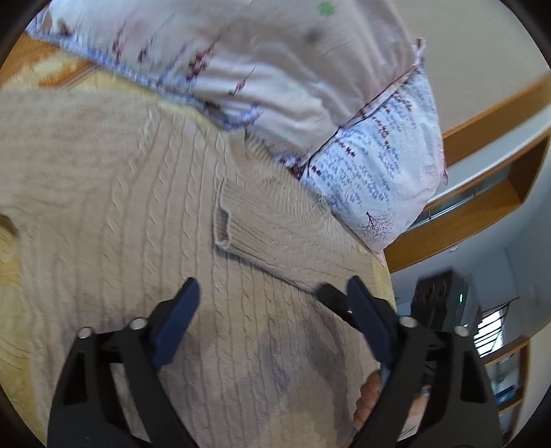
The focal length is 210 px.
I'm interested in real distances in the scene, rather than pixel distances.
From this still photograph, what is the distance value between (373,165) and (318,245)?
0.182 m

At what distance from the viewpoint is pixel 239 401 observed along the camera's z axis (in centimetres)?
11.5

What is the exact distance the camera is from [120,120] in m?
0.129

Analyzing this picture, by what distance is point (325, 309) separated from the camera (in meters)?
0.255

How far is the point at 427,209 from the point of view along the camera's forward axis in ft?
2.548

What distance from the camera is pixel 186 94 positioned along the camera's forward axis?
0.649 feet

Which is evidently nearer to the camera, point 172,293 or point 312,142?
point 172,293

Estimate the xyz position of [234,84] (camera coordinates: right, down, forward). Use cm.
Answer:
(-4.5, -15.9, 19.8)

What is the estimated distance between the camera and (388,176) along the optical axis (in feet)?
1.175

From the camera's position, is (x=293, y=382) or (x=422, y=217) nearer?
(x=293, y=382)

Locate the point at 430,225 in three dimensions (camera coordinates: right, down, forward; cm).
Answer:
(137.1, 0.6, 149.6)

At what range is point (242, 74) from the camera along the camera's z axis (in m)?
0.193

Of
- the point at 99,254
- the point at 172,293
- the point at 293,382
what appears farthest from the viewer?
the point at 293,382

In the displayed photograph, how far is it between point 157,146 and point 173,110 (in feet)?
0.251

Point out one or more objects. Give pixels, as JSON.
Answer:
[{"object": "yellow patterned bedspread", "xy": [10, 261]}, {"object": "beige cable-knit sweater", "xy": [137, 214]}]

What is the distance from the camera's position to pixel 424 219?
155.9 centimetres

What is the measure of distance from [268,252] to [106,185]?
0.163 meters

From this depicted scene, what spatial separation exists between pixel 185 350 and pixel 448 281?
232 mm
